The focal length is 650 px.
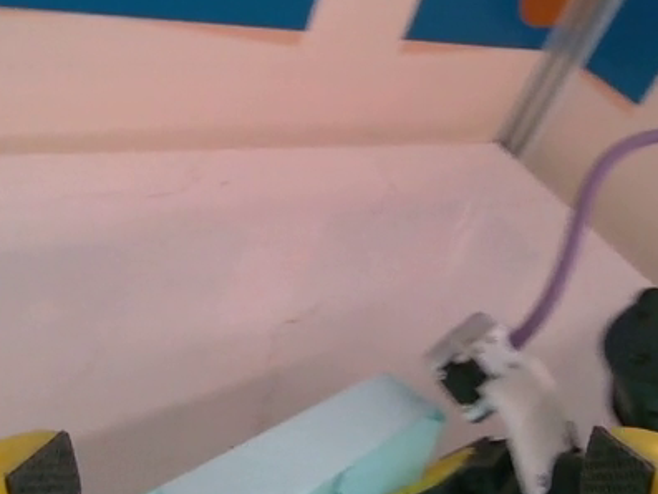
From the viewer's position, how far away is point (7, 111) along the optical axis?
20.89 inches

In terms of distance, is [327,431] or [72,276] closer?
[327,431]

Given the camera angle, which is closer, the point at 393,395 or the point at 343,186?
the point at 393,395

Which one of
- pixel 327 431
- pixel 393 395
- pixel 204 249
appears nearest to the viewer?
pixel 327 431

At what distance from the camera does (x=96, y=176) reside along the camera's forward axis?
562mm

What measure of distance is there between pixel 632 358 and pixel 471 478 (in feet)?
0.377

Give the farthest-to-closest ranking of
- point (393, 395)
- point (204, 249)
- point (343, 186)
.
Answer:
1. point (343, 186)
2. point (204, 249)
3. point (393, 395)

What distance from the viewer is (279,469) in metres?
0.269

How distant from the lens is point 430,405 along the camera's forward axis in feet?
1.072

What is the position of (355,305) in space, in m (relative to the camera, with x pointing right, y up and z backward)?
(0.022, -0.048, -0.545)

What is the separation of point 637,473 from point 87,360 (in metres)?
0.393

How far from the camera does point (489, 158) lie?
0.846 metres

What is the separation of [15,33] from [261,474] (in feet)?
1.329

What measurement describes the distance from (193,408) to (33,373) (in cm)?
10.0

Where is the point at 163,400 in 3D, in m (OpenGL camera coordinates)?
(-0.105, -0.097, -0.416)

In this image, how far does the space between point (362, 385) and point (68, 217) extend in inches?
11.95

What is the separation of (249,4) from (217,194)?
0.176 meters

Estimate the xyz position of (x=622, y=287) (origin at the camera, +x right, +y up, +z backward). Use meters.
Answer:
(0.316, -0.043, -0.706)

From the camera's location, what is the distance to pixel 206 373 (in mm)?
443

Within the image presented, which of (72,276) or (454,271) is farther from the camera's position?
(454,271)

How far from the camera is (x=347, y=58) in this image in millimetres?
687

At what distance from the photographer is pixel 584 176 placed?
89.4 centimetres

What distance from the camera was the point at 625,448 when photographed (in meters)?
0.083
